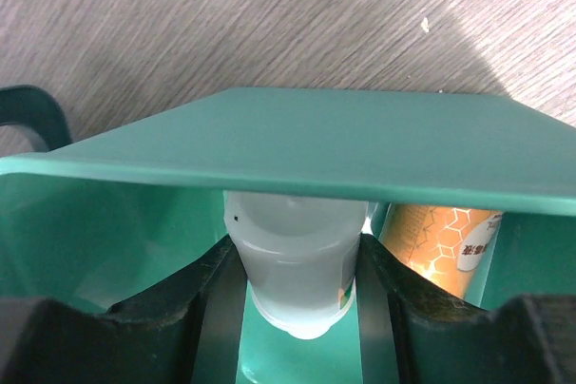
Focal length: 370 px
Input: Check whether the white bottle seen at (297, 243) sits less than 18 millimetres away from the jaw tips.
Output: no
